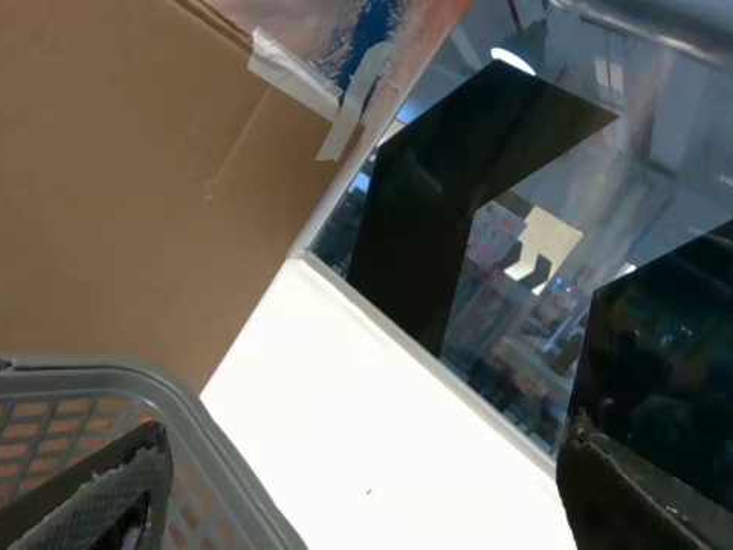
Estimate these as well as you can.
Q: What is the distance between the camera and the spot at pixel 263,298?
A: 0.861 m
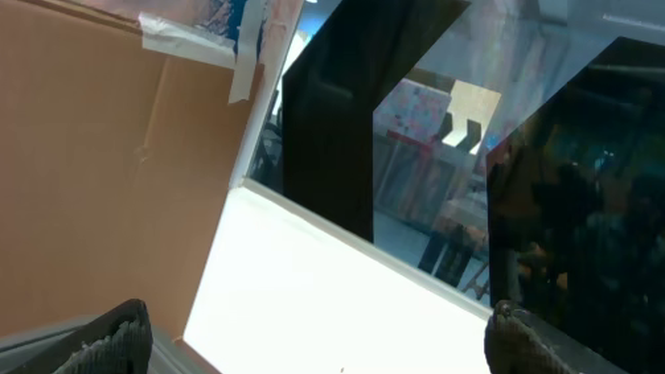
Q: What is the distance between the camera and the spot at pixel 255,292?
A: 0.812 m
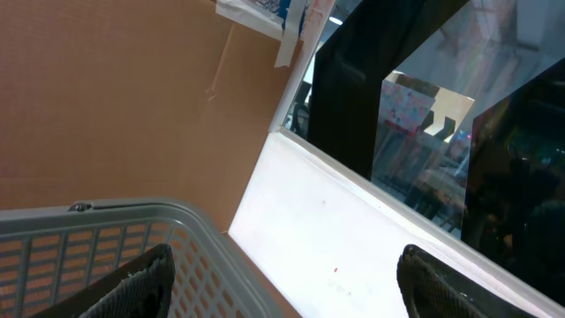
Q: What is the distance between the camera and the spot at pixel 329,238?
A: 0.681 m
